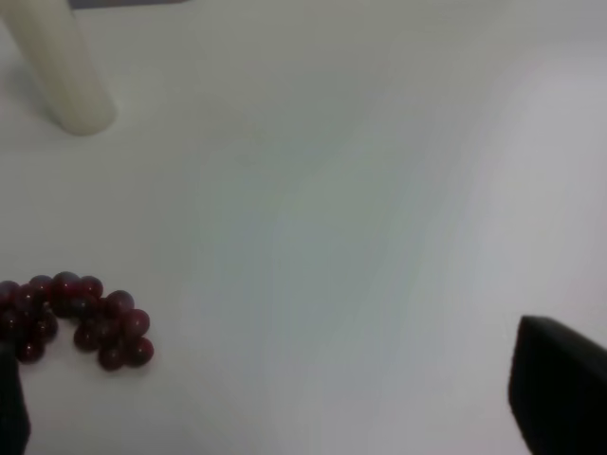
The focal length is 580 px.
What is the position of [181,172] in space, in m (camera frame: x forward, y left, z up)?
(0.469, 0.103, 0.054)

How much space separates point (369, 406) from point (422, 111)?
0.253m

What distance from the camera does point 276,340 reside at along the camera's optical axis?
38.4 centimetres

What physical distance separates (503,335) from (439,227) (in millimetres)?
90

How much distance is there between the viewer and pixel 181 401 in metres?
0.366

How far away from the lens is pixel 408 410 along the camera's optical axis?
35.3 centimetres

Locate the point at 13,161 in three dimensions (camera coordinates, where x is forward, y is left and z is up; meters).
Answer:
(0.489, 0.246, 0.065)

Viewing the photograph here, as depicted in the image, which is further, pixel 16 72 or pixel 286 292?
pixel 16 72

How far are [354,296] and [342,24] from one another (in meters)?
0.290

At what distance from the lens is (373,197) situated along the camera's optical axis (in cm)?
44.2

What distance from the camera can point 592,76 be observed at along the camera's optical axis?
49.4 centimetres

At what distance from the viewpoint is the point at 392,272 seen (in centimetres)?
40.5

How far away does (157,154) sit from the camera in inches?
18.98

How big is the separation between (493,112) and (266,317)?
0.833 ft

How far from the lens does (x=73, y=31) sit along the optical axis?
43.0cm

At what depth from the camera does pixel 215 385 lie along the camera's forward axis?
0.370 metres

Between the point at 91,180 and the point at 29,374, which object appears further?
the point at 91,180

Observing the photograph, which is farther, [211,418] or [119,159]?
[119,159]

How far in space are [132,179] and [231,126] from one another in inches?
3.67

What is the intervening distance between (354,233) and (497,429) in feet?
0.529

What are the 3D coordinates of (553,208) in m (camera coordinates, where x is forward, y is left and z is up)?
(0.425, -0.177, 0.023)
